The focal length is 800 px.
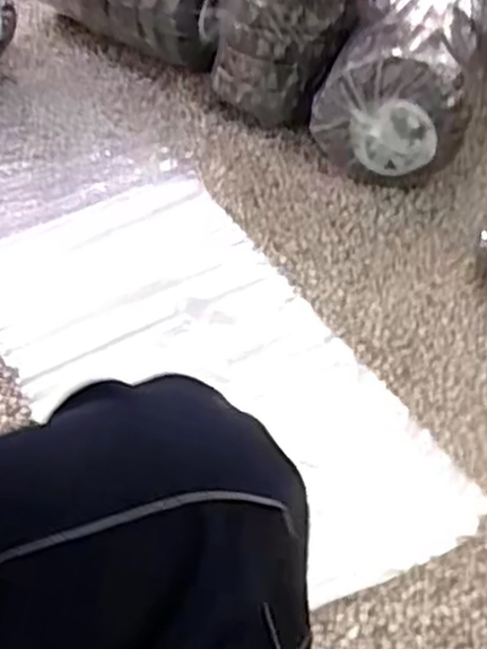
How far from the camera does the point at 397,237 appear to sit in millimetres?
1164

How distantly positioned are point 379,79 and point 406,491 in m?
0.580

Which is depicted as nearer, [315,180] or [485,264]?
[485,264]

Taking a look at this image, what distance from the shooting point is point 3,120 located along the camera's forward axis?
1.360 m

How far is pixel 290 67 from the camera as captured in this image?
124.5cm

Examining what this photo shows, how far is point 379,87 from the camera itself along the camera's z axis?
3.714 feet

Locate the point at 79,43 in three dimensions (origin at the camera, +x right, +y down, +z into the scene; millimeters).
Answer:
(-319, -548, 1526)

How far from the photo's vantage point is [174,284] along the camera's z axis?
1.073 metres

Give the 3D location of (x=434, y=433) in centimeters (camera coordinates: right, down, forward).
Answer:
(21.6, 12.4, 93.9)

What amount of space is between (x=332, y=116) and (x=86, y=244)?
406mm

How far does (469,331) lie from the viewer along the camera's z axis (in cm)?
104.7

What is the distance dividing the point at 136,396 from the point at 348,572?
496 millimetres

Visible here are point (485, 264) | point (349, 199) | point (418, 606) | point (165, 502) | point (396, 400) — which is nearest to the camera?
point (165, 502)

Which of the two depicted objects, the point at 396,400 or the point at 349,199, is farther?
the point at 349,199

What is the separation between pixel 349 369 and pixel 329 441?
10.6cm

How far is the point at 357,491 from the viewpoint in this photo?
2.902 ft

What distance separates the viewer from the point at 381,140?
1174 mm

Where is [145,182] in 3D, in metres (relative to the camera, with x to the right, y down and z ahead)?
(-0.156, -0.226, 1.257)

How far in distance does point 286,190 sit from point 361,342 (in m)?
0.312

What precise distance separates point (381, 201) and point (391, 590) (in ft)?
2.019

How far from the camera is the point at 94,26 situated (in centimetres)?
149.4

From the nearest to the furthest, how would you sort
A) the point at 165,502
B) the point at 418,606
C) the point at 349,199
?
the point at 165,502
the point at 418,606
the point at 349,199

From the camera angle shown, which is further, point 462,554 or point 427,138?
point 427,138
